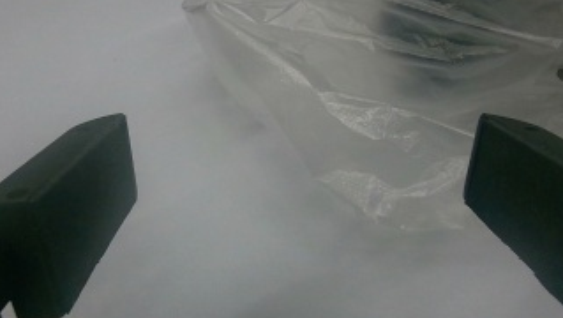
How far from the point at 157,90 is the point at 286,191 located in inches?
3.76

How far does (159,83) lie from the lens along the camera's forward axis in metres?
0.20

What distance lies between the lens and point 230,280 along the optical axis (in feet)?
0.41

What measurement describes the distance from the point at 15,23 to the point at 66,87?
0.336 ft

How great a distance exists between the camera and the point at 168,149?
0.555 feet

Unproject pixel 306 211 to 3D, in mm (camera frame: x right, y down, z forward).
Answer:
(9, 20, 148)

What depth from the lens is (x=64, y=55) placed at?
0.736 ft

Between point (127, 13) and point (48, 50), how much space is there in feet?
0.21

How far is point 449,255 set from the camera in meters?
0.14

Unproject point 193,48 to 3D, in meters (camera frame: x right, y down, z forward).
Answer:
(-0.055, -0.068, 0.233)

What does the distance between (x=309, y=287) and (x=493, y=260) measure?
65mm

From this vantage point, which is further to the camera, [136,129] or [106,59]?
[106,59]

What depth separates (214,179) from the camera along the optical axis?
0.516 feet

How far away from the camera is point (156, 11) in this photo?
0.27 m

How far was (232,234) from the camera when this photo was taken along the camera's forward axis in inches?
5.46

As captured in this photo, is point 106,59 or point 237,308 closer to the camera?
point 237,308

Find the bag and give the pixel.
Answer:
[429, 78]

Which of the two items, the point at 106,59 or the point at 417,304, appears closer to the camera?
the point at 417,304
